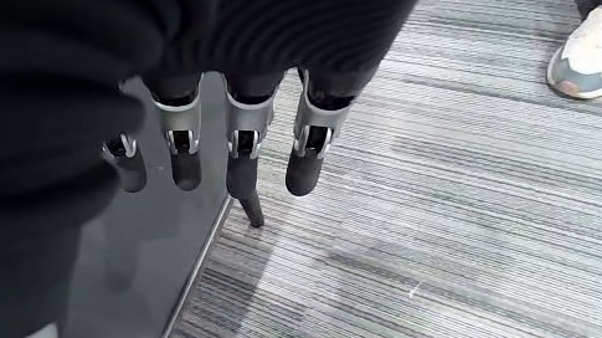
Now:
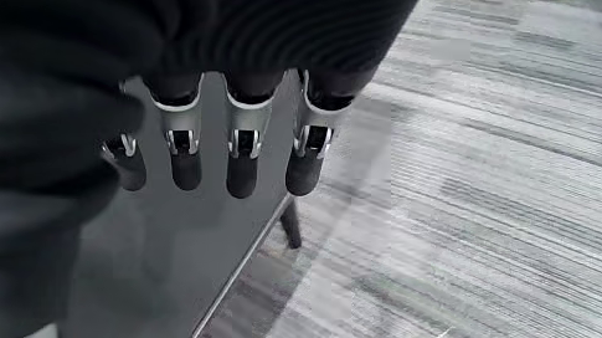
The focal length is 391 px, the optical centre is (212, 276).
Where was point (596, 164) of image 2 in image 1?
[533, 103]
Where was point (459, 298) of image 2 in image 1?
[425, 252]
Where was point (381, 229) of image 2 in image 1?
[340, 195]
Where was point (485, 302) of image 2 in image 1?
[450, 251]
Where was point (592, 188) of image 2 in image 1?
[532, 126]
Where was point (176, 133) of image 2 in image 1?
on the gripper
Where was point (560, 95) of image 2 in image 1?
[489, 39]
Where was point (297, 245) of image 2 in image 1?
[259, 224]
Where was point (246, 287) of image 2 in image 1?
[213, 274]
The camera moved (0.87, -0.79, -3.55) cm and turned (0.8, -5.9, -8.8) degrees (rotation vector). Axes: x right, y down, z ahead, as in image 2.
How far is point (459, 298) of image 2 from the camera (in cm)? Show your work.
Match in image 1: (425, 252)
Lens distortion: small
Corrected for the turn = (425, 252) rotated by (-0.8, 5.9, 8.8) degrees = (481, 294)
Parallax in x = 481 - 459 = 22 px
Pixels from centre = 481 - 212 = 269 px
Depth = (focal length * move right - pixels from centre * move ahead) / parallax = (391 * 0.87 - 269 * (-3.55)) / 22 = (340.17 - (-954.95)) / 22 = 1295.12 / 22 = 58.9 cm
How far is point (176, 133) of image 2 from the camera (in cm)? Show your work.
Match in image 1: it moves with the camera, so can't triangulate
Depth by eye ~ 15.3 cm
